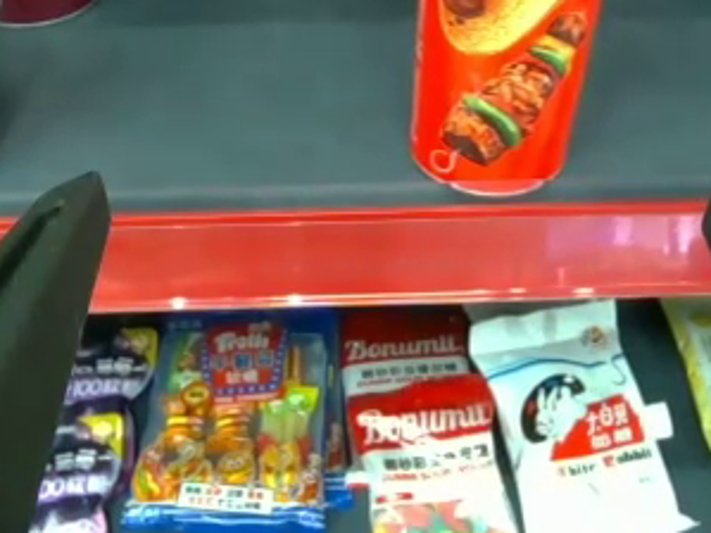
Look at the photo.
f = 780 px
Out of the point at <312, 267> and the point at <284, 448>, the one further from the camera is the point at <284, 448>.
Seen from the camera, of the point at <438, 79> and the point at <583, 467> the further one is the point at <583, 467>.
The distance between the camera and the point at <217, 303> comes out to 31 centimeters.
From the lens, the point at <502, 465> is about 65 centimeters away.
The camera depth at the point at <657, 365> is 73 centimeters.
